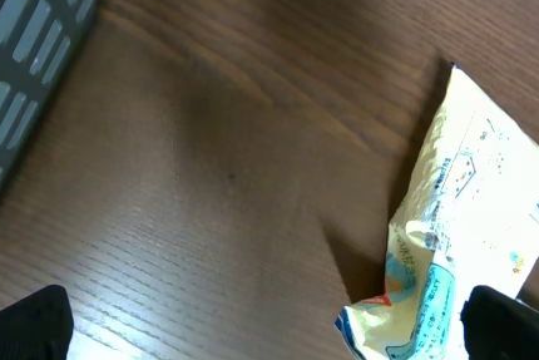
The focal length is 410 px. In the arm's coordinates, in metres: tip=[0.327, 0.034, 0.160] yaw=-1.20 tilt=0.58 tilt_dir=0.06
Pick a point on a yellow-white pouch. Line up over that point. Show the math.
Yellow-white pouch: pixel (490, 196)
Where the gripper would land: (210, 241)
Error right in the image ≈ 0.166 m
Error up in the image ≈ 0.031 m
Image right, in the arm's axes = (cos(yaw), sin(yaw)) = (cos(-1.20), sin(-1.20)) = (0.362, -0.932)
Image up, in the arm's axes = (-sin(yaw), cos(yaw)) = (0.932, 0.362)
Move = error right × image right + error up × image up = 0.166 × (0.362, -0.932) + 0.031 × (0.932, 0.362) = (0.089, -0.143) m
Target = tip + move = (0.327, 0.034) + (0.089, -0.143) = (0.416, -0.109) m
Distance to move = √(0.089² + (-0.143)²) = 0.168 m
Already lined up (within 0.02 m)? 0.168 ≥ 0.02, so no
